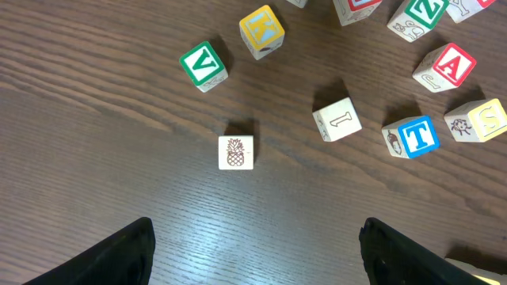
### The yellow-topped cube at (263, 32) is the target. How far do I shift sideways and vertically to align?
Right by 0.3 in, up by 2.4 in.

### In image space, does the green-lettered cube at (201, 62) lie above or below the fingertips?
Above.

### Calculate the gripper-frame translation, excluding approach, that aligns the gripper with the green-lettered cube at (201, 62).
Left by 1.8 in, up by 1.4 in.

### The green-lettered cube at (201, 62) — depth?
About 8.8 in.

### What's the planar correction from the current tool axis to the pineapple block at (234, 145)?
Left by 0.7 in, down by 1.1 in.

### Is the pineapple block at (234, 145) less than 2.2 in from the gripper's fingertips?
Nope.

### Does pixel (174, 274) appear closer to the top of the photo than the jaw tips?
Nope.

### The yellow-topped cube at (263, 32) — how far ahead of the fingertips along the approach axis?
About 6.7 in.

